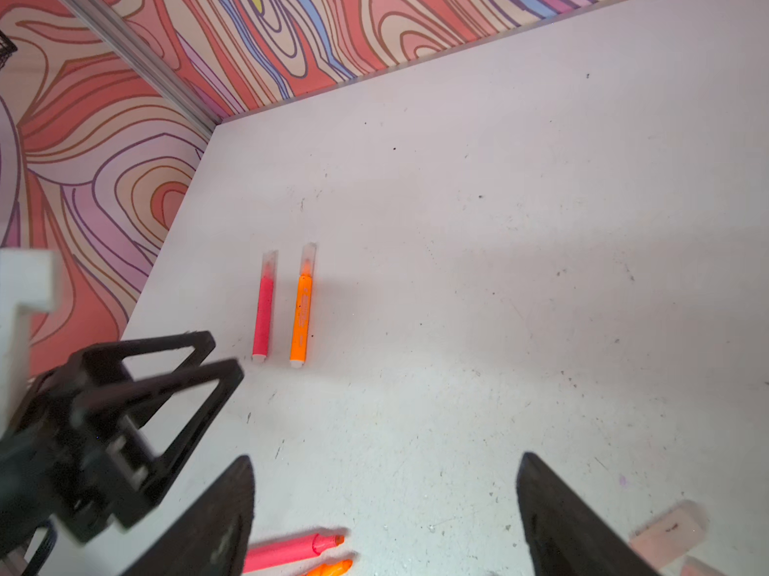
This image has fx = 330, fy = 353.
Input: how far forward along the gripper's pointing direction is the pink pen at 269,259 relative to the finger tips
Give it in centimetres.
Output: 34.6 centimetres.
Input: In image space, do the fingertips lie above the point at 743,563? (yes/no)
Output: Yes.
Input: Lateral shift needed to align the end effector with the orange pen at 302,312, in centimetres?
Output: Roughly 8.3 centimetres to the left for the orange pen at 302,312.
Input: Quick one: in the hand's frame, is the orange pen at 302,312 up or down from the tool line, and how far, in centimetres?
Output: The up/down move of the end effector in its own frame that lines it up with the orange pen at 302,312 is 10.6 centimetres down.
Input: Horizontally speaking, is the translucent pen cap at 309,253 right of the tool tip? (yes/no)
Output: No.
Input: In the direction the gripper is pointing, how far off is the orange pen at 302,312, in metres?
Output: Around 0.256 metres to go.
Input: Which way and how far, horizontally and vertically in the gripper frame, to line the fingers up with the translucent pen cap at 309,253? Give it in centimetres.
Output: To center the translucent pen cap at 309,253 on the tool axis, the gripper moves 8.5 centimetres to the left and 6.8 centimetres down.
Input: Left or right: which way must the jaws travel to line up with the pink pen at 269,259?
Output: The pink pen at 269,259? left.
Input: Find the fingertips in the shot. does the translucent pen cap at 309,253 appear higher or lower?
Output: The translucent pen cap at 309,253 is higher in the shot.
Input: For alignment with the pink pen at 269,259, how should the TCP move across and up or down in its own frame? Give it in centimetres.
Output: To line the gripper up with the pink pen at 269,259 in its own frame, it should move 14.1 centimetres to the left and 8.3 centimetres down.
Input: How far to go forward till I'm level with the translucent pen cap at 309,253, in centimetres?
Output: 32.8 centimetres in the pointing direction.
